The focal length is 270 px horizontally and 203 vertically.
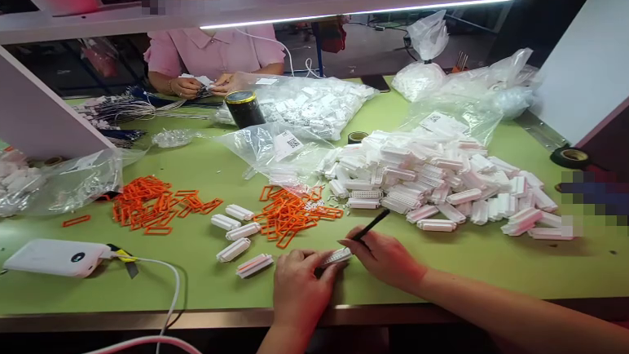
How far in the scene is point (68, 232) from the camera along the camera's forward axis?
1.692ft

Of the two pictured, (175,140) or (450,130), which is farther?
(175,140)

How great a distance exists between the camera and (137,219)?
516 mm

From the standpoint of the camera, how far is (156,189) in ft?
1.87

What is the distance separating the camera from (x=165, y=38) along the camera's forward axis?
0.99 metres

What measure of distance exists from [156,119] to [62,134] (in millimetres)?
245

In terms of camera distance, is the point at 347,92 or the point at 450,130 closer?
the point at 450,130

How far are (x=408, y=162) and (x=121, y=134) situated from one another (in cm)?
77.9

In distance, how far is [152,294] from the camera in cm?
39.2

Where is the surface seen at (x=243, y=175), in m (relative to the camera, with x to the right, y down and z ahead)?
(-0.153, -0.003, 0.581)

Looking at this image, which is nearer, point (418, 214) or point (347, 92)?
point (418, 214)

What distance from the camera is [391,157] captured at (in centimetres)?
46.6

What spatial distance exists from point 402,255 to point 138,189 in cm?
54.5

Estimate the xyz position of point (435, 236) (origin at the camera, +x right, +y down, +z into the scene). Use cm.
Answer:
(19.7, 12.7, 41.9)

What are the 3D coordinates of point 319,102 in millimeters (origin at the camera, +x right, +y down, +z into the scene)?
(13, -241, 662)

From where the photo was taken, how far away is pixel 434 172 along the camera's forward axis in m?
0.46

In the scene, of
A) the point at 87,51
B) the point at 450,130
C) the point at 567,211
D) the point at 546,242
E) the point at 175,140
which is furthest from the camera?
the point at 87,51

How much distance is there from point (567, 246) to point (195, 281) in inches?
22.28

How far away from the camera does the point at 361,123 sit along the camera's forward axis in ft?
2.31

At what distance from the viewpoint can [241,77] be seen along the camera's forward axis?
80.9cm

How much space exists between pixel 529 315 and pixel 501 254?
0.13m

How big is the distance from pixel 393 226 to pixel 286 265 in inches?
7.75

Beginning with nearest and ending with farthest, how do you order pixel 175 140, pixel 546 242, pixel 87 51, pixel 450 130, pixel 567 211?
1. pixel 546 242
2. pixel 567 211
3. pixel 450 130
4. pixel 175 140
5. pixel 87 51
